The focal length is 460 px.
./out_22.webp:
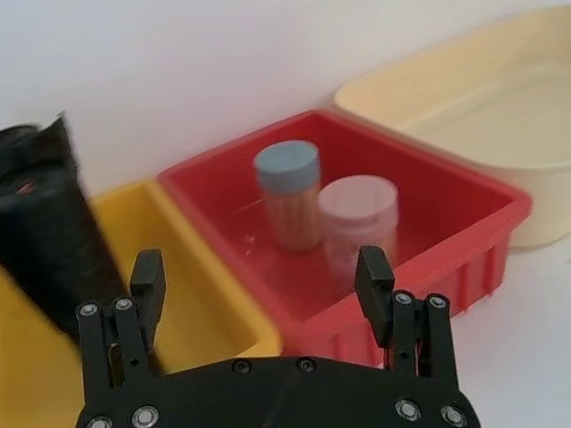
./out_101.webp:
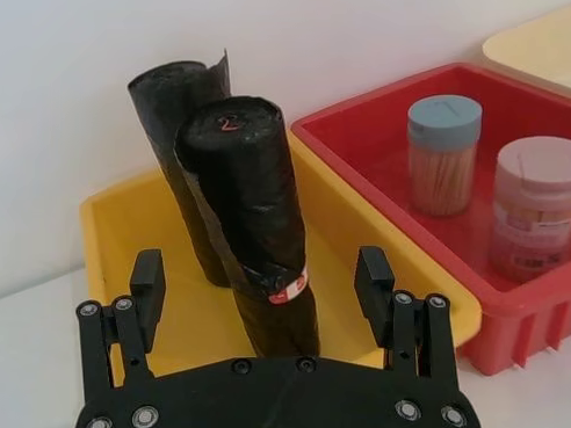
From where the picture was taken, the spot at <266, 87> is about 16.4 in away.
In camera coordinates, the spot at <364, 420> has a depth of 4.2 in.
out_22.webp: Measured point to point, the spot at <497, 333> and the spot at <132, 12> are 13.1 in apart.
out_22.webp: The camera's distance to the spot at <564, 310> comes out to 11.6 in.
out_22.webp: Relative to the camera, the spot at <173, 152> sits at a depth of 15.5 in.
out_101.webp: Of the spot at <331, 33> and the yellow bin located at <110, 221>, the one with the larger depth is the spot at <331, 33>.
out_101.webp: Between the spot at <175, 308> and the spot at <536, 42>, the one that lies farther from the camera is the spot at <536, 42>.
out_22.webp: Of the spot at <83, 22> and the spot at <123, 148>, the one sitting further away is the spot at <123, 148>.
